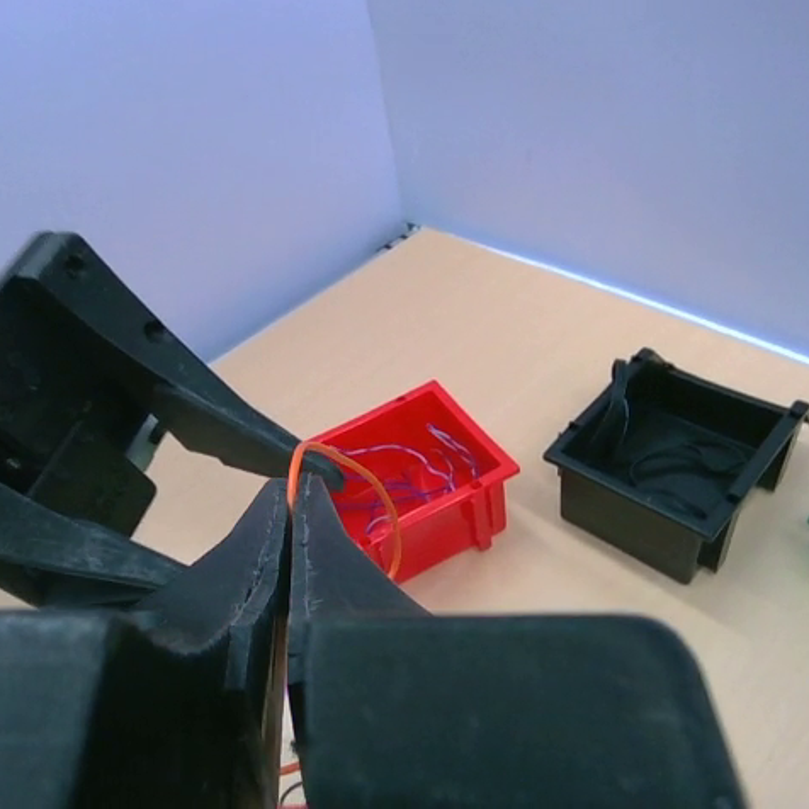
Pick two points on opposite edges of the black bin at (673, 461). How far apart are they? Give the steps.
Actual size ≈ 12.0 cm
Edges: (590, 403), (746, 498)
Size in the image = √((746 − 590)² + (498 − 403)²) = 183 px
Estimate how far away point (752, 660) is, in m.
0.420
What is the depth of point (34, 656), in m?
0.033
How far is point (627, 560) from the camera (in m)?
0.488
